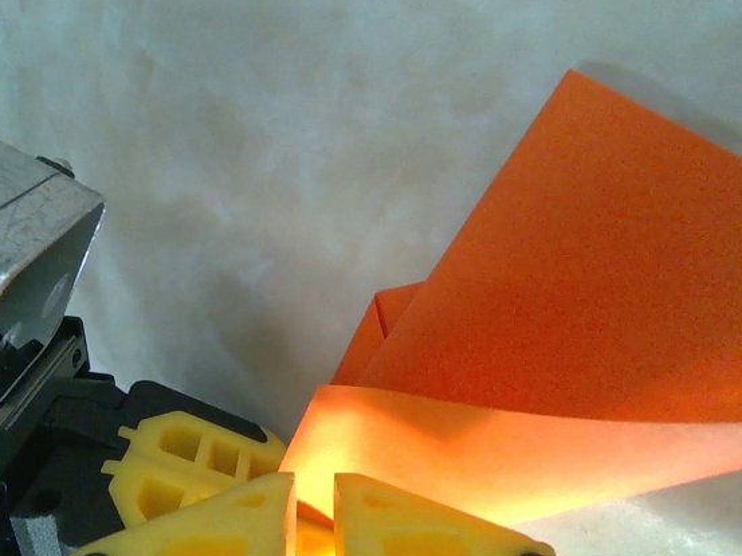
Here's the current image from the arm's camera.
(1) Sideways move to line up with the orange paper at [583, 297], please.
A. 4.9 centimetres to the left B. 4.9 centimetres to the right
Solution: B
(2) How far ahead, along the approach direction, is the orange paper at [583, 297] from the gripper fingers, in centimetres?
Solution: 1.8 centimetres
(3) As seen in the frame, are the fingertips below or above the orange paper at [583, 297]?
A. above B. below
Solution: B
